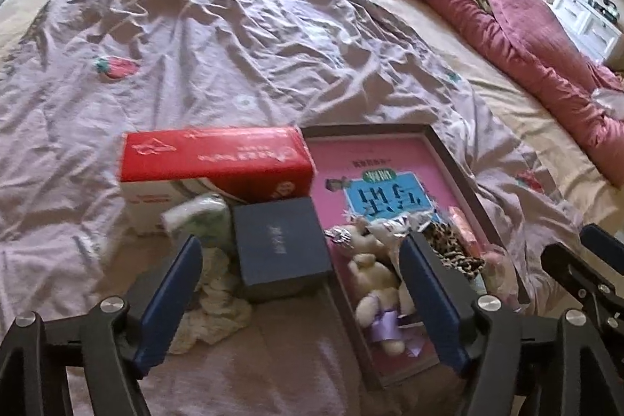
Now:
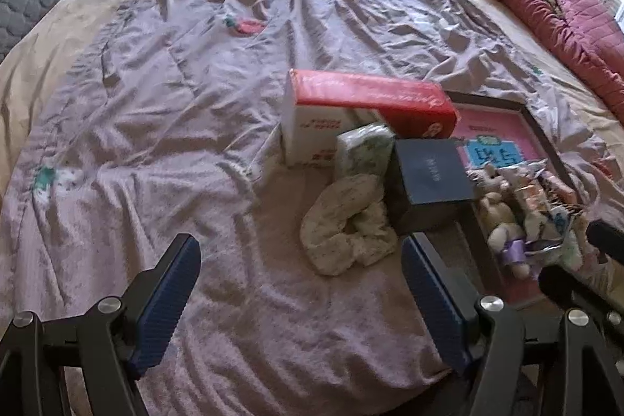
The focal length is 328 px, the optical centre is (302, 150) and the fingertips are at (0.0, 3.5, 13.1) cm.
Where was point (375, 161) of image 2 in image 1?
[212, 233]
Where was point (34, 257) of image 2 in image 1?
out of view
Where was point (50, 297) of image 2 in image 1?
out of view
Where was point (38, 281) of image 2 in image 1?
out of view
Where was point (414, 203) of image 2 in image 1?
[249, 284]
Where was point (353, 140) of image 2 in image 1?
[178, 218]
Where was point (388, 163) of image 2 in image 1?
[230, 232]
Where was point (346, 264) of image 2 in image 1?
[188, 344]
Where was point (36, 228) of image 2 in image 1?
out of view
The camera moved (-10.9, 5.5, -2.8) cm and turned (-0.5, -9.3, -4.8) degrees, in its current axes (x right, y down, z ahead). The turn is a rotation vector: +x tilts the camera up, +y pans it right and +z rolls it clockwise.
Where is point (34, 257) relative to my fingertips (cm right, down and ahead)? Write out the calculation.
In image 1: out of view, so can't triangulate
Depth by eye: about 20.3 cm
Right of the camera: about -23.5 cm
Down from the camera: about 9.3 cm
Offset = (right, down, depth) - fingertips = (-23.5, 9.3, 20.3) - (0.0, 3.5, 13.1) = (-23.5, 5.8, 7.2) cm
Would the fingertips close on that exact spot? no
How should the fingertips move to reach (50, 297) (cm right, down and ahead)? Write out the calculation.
In image 1: out of view, so can't triangulate
Depth by eye: about 19.0 cm
Right of the camera: about -20.8 cm
Down from the camera: about 12.1 cm
Offset = (right, down, depth) - fingertips = (-20.8, 12.1, 19.0) - (0.0, 3.5, 13.1) = (-20.8, 8.6, 5.9) cm
Would the fingertips close on that exact spot? no
